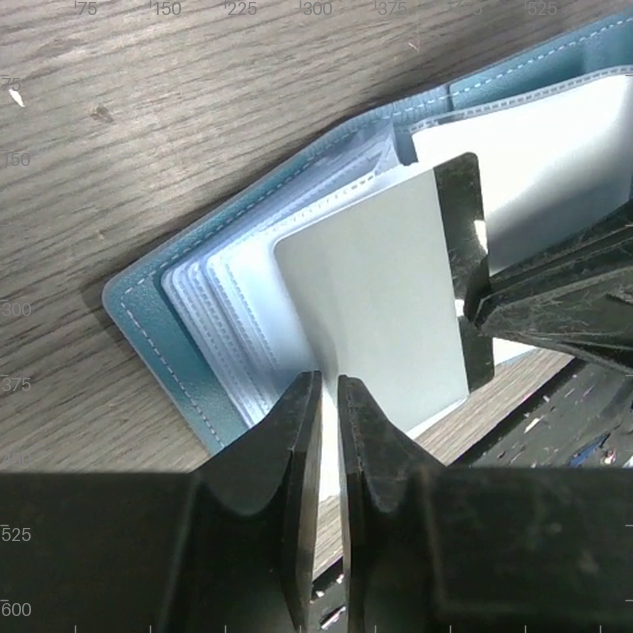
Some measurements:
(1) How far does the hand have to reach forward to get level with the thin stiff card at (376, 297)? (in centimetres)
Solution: 1.8 centimetres
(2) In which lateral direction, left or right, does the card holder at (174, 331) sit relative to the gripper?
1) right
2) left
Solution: 2)
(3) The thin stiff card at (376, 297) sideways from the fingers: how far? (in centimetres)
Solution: right: 1.4 centimetres
